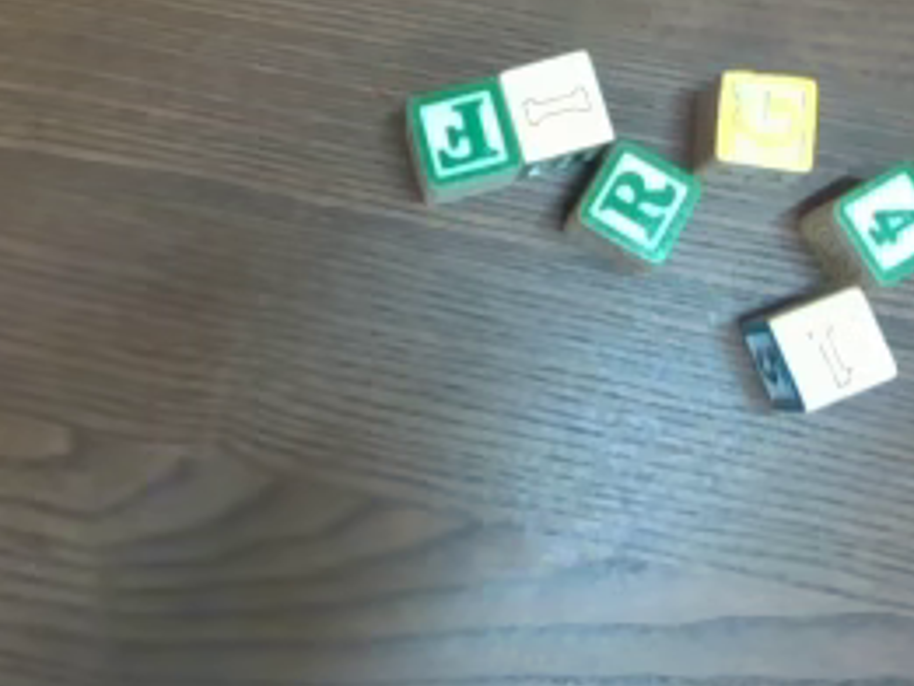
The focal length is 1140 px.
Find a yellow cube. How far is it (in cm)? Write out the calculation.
Position in the image: (758, 106)
Endpoints: (702, 122), (814, 122)
Apparent size = 814 - 702 = 112 px
Real size ≈ 3.5 cm
Depth = focal length · real size / apparent size = 1140 · 3.5 / 112 = 35.6 cm
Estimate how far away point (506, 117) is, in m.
0.36
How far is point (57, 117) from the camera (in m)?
0.39
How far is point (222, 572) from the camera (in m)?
0.36
